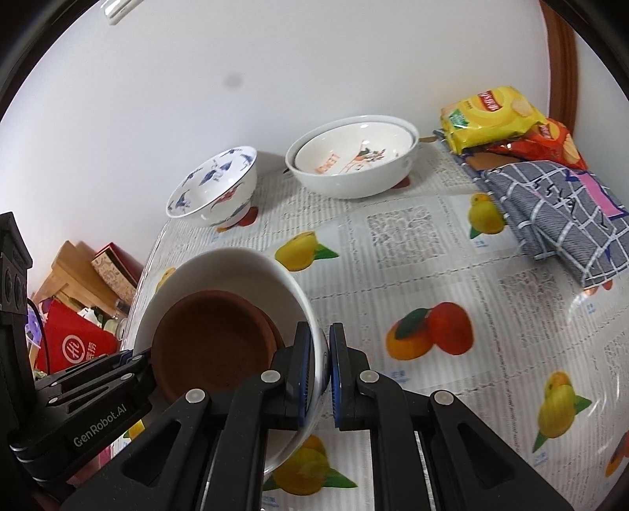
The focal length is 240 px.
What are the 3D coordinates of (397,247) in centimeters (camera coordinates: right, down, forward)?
(8.8, -2.4, 26.3)

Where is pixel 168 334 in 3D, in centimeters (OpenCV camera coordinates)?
(-8.4, 3.7, 11.2)

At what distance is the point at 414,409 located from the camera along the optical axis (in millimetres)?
65

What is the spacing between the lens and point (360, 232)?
0.937 ft

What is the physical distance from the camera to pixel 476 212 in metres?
0.25

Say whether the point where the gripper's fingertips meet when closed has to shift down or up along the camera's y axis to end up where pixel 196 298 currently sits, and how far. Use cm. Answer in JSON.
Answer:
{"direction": "up", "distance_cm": 2.0}

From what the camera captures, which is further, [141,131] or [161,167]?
[161,167]

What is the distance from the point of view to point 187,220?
1.042 ft

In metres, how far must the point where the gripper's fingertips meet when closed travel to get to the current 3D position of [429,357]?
0.12

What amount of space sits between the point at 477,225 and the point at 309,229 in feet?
0.71

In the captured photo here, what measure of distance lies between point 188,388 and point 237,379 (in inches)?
1.17

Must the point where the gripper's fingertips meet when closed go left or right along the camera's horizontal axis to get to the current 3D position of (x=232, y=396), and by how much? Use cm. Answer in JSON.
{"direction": "left", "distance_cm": 3.2}

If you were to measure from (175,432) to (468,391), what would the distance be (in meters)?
0.21

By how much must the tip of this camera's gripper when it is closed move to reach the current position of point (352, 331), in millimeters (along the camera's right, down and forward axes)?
(30, 24, 93)

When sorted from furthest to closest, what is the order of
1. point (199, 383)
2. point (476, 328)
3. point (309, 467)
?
point (476, 328) → point (309, 467) → point (199, 383)

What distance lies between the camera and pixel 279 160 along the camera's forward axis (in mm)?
433

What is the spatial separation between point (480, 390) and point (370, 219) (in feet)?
0.74

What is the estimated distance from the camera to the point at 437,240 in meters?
0.25

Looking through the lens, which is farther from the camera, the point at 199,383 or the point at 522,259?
the point at 522,259

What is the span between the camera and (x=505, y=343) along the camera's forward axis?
165 millimetres

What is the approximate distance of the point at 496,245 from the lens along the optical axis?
0.728 ft

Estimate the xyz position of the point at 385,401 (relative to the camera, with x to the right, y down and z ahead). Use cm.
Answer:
(2.0, 4.1, 6.4)

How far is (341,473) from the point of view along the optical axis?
148 mm

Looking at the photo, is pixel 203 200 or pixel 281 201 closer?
pixel 281 201

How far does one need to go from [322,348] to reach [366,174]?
0.729 feet

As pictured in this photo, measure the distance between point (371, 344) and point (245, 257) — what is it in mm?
141

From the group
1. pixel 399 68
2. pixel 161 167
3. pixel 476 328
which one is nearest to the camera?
pixel 476 328
